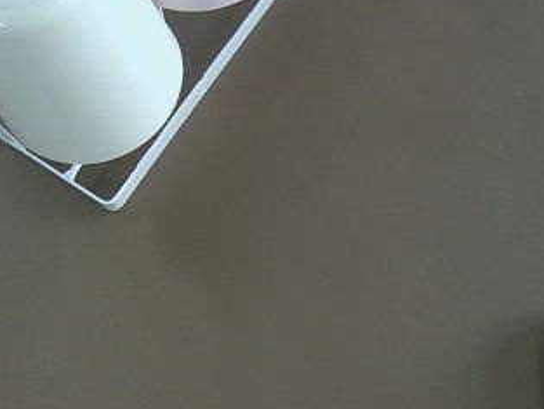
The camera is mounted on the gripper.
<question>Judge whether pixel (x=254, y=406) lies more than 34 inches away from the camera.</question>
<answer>No</answer>
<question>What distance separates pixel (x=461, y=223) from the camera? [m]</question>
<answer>0.394 meters</answer>
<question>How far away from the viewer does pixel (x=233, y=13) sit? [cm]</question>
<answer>42.1 centimeters</answer>
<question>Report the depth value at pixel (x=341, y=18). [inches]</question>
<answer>16.6 inches</answer>
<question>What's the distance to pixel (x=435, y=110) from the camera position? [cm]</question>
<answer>40.8 centimeters</answer>
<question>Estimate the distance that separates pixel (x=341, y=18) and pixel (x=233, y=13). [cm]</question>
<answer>5.6 centimeters</answer>
